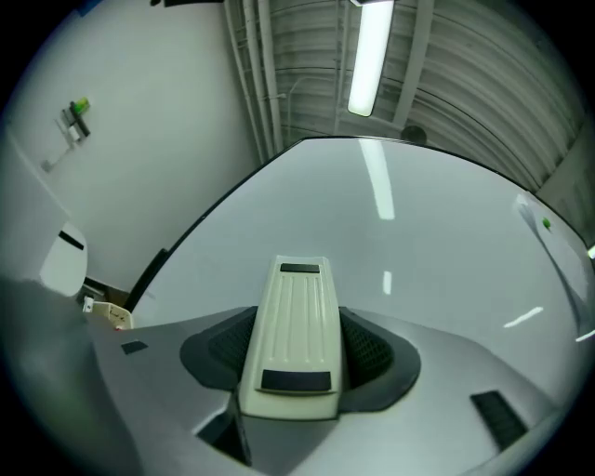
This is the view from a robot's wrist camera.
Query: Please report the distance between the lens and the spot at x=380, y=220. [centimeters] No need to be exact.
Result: 17 cm
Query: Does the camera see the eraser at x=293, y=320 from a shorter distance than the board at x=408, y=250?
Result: Yes
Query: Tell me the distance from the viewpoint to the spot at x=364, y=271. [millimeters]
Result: 133 mm
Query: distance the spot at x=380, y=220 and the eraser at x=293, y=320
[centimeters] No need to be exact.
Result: 16 cm
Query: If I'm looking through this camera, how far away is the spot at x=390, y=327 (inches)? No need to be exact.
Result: 2 in
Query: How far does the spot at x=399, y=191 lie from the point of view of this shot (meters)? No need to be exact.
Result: 0.19 m
